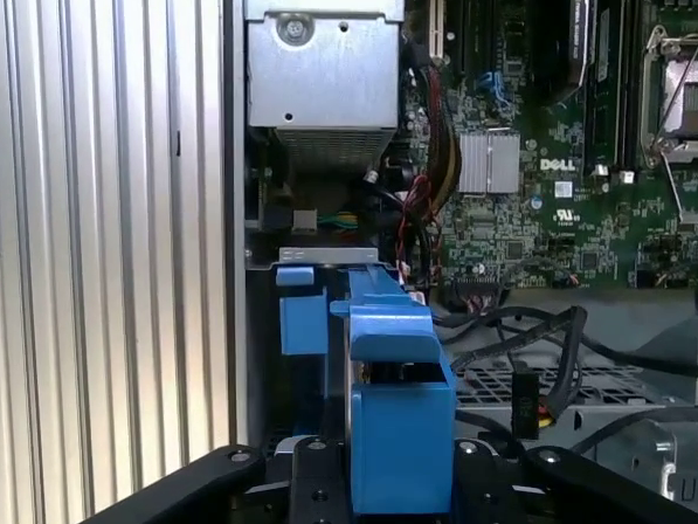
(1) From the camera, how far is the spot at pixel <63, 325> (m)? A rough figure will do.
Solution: 0.34
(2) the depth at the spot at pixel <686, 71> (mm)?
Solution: 348
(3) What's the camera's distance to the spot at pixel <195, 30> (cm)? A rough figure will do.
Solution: 35
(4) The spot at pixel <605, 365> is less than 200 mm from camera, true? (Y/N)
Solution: N
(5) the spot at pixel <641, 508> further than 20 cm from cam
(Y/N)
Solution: N
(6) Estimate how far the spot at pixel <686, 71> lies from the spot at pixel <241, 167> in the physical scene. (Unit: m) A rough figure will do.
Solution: 0.35
